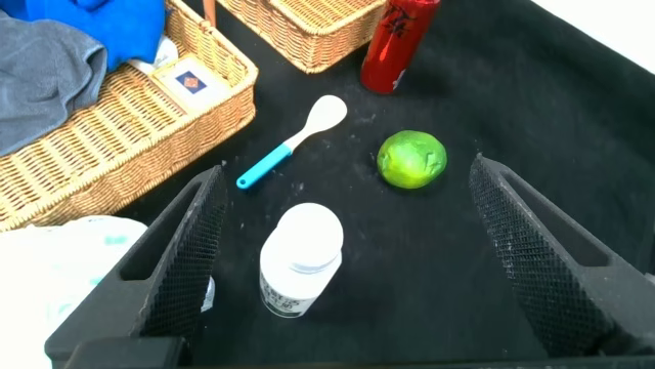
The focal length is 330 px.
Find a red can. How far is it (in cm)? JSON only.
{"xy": [403, 25], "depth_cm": 38.1}
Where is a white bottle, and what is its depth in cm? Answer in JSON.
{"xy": [301, 250], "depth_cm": 19.1}
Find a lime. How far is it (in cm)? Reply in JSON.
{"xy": [412, 160], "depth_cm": 35.5}
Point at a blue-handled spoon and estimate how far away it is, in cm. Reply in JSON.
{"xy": [329, 112], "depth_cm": 42.7}
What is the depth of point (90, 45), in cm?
34.8
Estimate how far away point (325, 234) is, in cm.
19.4
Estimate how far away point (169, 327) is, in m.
0.077
